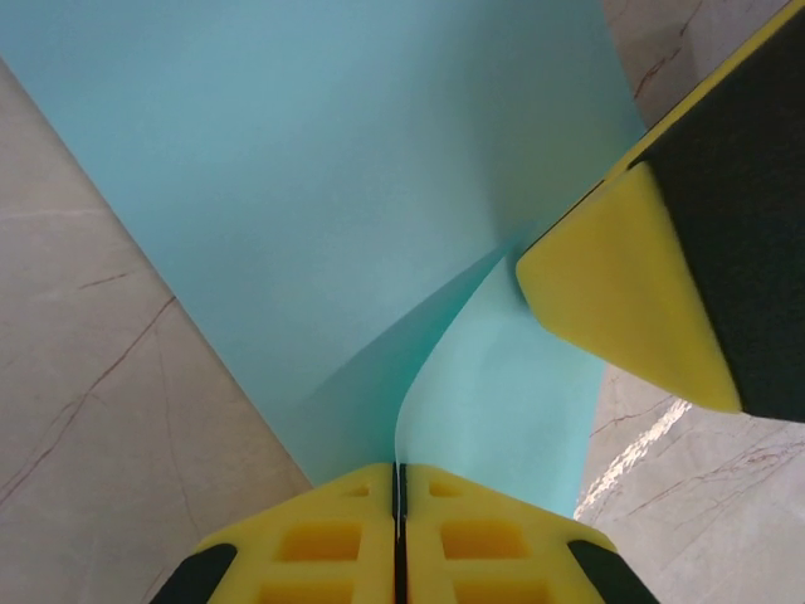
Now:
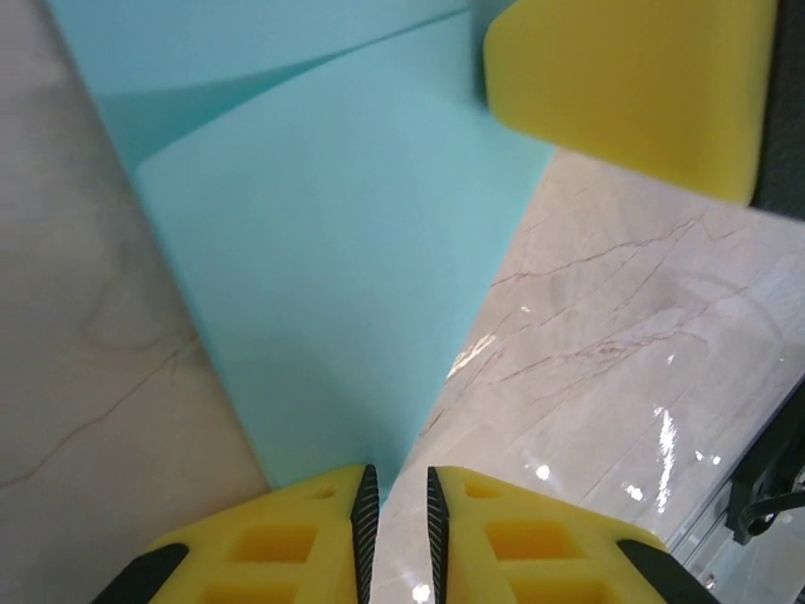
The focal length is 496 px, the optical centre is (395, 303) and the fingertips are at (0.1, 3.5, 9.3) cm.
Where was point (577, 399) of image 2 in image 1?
[736, 514]
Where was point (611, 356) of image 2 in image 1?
[767, 464]
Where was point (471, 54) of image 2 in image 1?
[510, 282]
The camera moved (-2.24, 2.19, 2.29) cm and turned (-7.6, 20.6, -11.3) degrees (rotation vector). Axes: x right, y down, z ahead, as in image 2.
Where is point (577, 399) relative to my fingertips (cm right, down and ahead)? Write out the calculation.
In image 1: (736, 514)
Lens distortion: small
With the camera's turn undone = (736, 514) rotated by (7.6, -20.6, 11.3) degrees = (478, 452)
Shift in x = 478 - 577 = -99 px
Pixels from centre = 478 - 395 = 83 px
Depth = (focal length · move right - pixels from centre · move ahead) / shift = (496 · (-2.24) - 83 · 2.29) / (-99) = (-1111.04 - 190.07) / (-99) = -1301.11 / (-99) = 13.1 cm
Right of the camera = (x - centre x) · depth / focal length = (577 - 395) · 13.1 / 496 = 4.8 cm
Down from the camera = (y - centre y) · depth / focal length = (399 - 303) · 13.1 / 496 = 2.5 cm
Offset = (right, down, depth) - fingertips = (4.8, 2.5, 13.1) - (0.1, 3.5, 9.3) = (4.7, -1.0, 3.8) cm
Between the fingers? no
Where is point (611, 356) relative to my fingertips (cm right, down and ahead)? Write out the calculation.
In image 1: (767, 464)
Lens distortion: small
With the camera's turn undone = (767, 464) rotated by (7.6, -20.6, 11.3) degrees = (509, 415)
Shift in x = 509 - 611 = -102 px
Pixels from centre = 509 - 395 = 114 px
Depth = (focal length · move right - pixels from centre · move ahead) / shift = (496 · (-2.24) - 114 · 2.29) / (-102) = (-1111.04 - 261.06) / (-102) = -1372.1 / (-102) = 13.5 cm
Right of the camera = (x - centre x) · depth / focal length = (611 - 395) · 13.5 / 496 = 5.9 cm
Down from the camera = (y - centre y) · depth / focal length = (356 - 303) · 13.5 / 496 = 1.4 cm
Offset = (right, down, depth) - fingertips = (5.9, 1.4, 13.5) - (0.1, 3.5, 9.3) = (5.8, -2.1, 4.2) cm
Between the fingers? no
